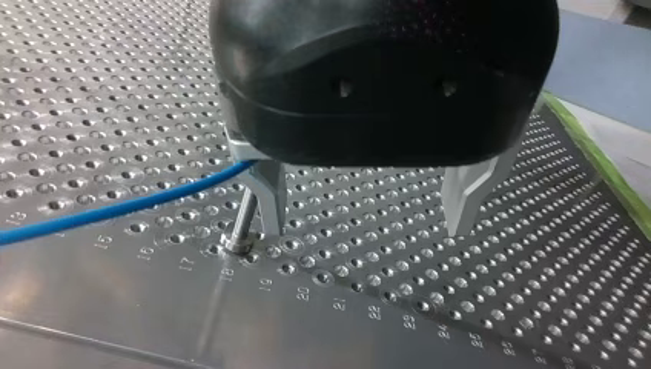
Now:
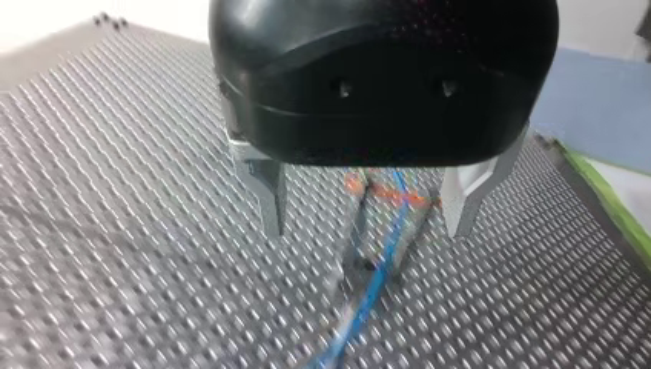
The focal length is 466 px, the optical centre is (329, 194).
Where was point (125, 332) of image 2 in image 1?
[35, 147]
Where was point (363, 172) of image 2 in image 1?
hidden
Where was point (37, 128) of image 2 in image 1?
out of view
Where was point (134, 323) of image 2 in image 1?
[47, 141]
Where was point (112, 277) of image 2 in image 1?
[28, 101]
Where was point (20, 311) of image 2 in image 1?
out of view
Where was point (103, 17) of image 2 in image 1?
out of view
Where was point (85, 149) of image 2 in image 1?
out of view
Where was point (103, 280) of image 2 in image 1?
[17, 102]
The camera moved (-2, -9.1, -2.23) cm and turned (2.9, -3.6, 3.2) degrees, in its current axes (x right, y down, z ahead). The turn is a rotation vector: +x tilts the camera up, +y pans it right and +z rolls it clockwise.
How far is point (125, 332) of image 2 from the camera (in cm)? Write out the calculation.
Same point in image 1: (35, 147)
Lens distortion: small
Corrected for the turn = (35, 147) rotated by (-2.9, 3.6, -3.2) degrees = (74, 187)
Disparity in y = 187 − 332 = -145 px
Pixels from centre = 187 − 194 = -7 px
Depth = (focal length × move down − pixels from centre × move ahead) / disparity = (466 × (-9.1) − (-7) × (-2.23)) / (-145) = (-4240.6 − 15.61) / (-145) = -4256.21 / (-145) = 29.4 cm
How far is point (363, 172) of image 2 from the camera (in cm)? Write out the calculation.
Same point in image 1: hidden, so can't triangulate
Depth by eye ≈ 55.3 cm
